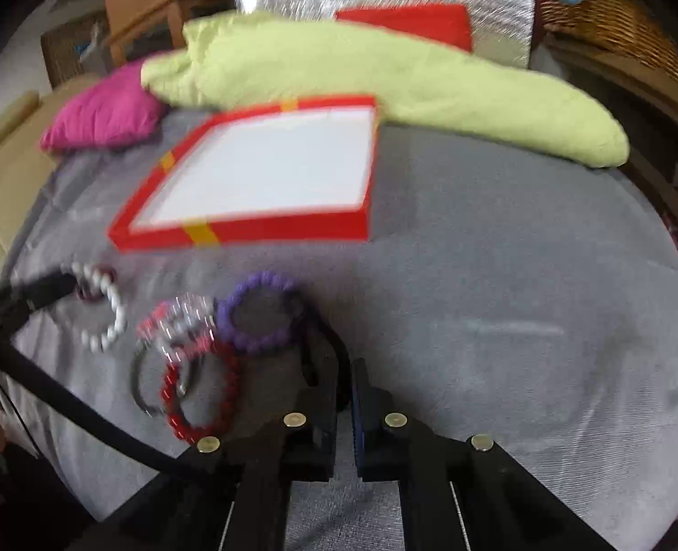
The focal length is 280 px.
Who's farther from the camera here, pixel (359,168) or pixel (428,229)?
pixel (359,168)
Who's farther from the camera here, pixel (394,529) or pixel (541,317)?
pixel (541,317)
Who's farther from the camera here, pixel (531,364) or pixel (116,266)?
pixel (116,266)
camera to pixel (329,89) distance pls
33.1 centimeters
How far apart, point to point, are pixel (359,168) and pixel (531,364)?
21.7 centimeters
